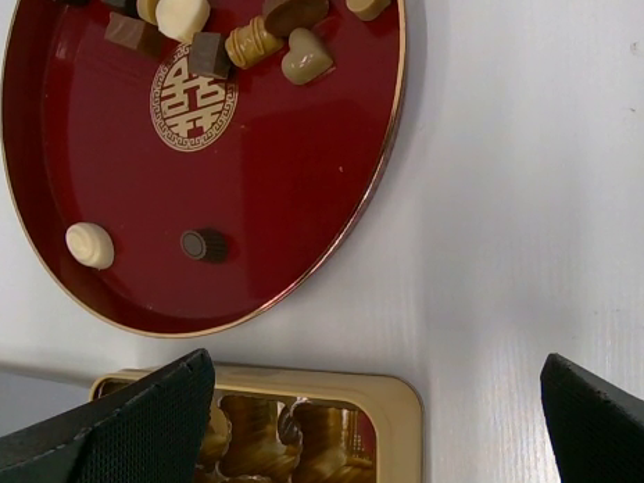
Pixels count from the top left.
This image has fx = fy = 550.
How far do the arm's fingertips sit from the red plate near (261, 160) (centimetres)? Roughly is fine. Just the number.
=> 21
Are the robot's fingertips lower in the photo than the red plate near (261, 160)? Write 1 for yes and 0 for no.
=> 1
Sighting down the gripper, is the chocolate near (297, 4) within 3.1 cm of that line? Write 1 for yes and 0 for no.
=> 0
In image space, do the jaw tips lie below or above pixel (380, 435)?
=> above
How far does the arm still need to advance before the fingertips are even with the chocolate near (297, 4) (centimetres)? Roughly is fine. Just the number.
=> 23
